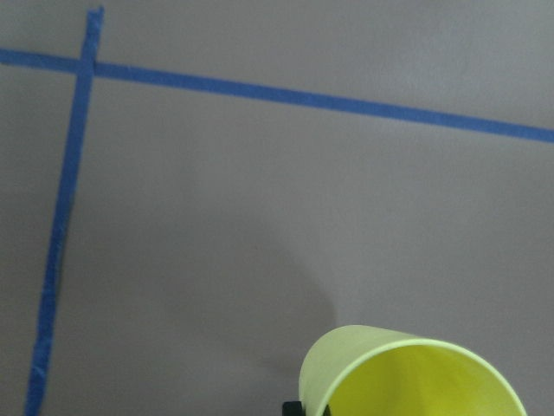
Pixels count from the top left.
Estimate depth: the spot at (219, 200). Reply in plain English.
About 24.9 centimeters.

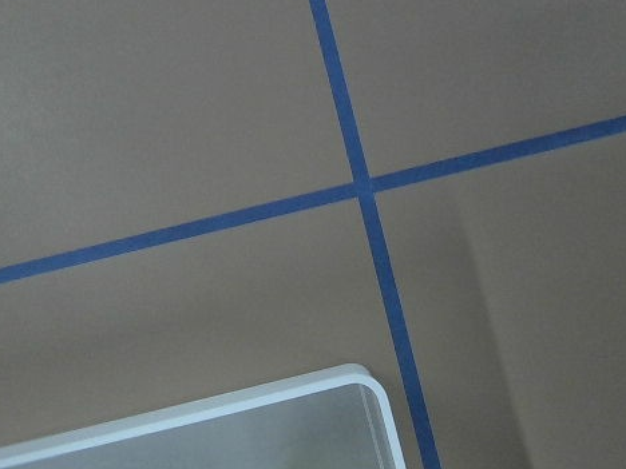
Estimate depth: the spot at (591, 444). Reply in plain English.
About 36.6 centimeters.

